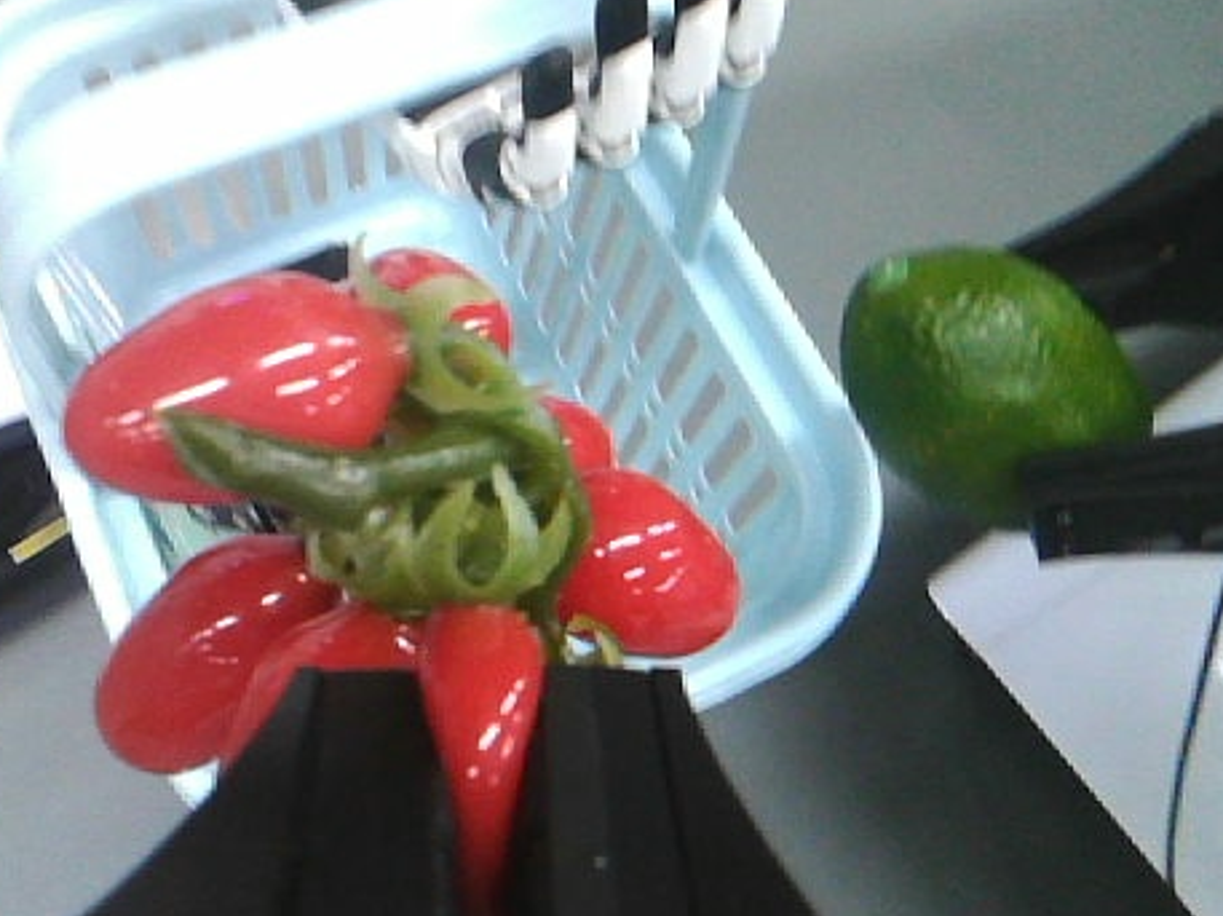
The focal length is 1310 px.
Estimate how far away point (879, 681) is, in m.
1.34
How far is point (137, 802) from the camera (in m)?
1.06
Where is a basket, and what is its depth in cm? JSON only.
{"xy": [151, 135], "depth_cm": 31.1}
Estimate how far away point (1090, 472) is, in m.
0.29
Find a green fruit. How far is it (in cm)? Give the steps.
Position in the image: (978, 362)
Edges: (873, 445), (1081, 300)
Size in the image = √((1081 − 873)² + (445 − 300)²) = 254 px
True size ≈ 6.1 cm
Depth = focal length × true size ÷ size in the image = 1310 × 6.1 ÷ 254 = 31.5 cm
